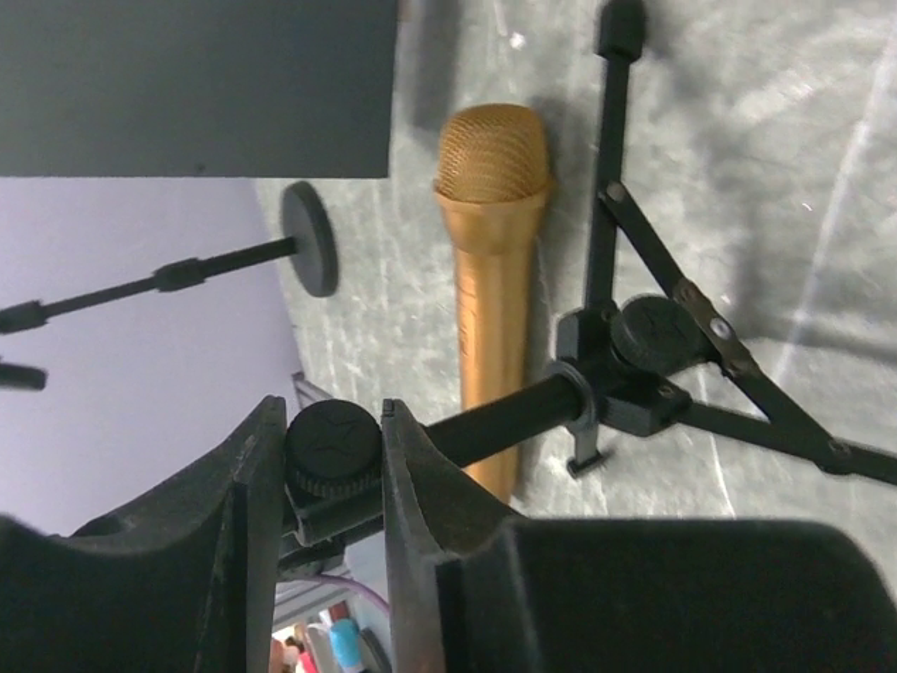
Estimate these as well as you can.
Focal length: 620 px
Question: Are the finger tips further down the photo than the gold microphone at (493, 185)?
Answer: yes

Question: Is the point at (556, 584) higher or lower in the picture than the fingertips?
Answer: lower

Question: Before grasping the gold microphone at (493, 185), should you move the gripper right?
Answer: yes

